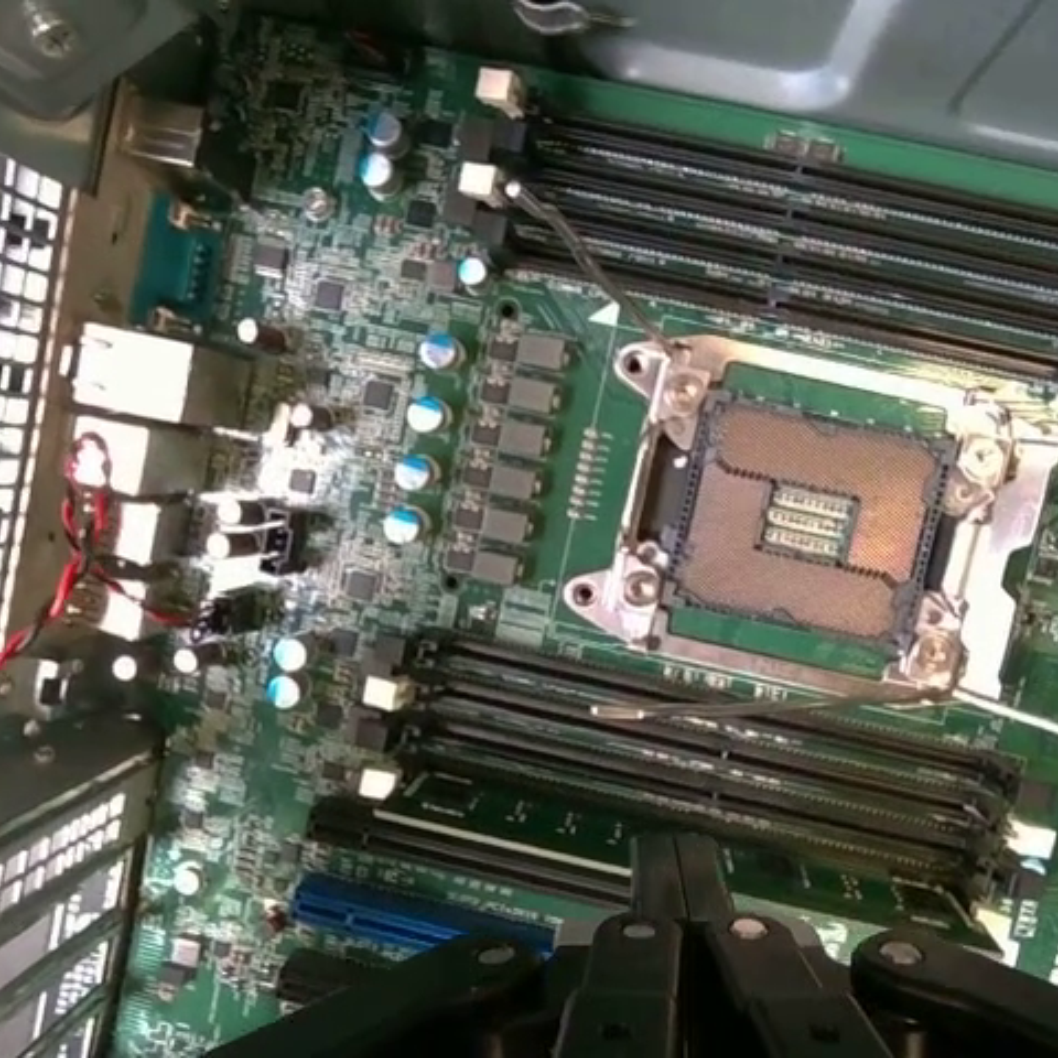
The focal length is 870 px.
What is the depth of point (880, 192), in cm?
19.7
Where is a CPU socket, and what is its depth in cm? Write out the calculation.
Location: (818, 523)
Endpoints: (630, 483), (1002, 563)
Apparent size = √((1002 - 630)² + (563 - 483)²) = 381 px
Actual size ≈ 8.6 cm
Depth = focal length × actual size / apparent size = 870 × 8.6 / 381 = 19.6 cm
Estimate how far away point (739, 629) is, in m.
0.207
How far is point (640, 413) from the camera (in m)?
0.207
